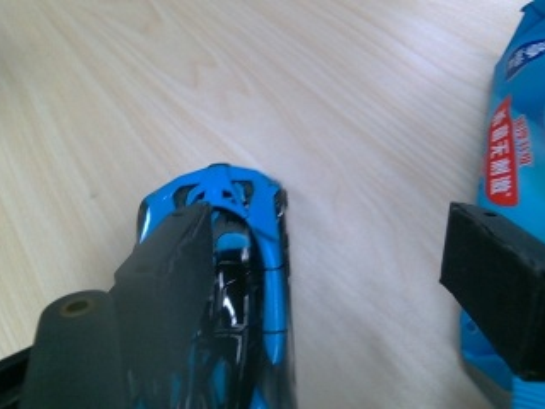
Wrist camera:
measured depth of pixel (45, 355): 53 mm
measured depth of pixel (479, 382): 139 mm
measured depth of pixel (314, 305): 163 mm
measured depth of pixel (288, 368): 130 mm
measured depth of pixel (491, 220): 82 mm
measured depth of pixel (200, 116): 233 mm
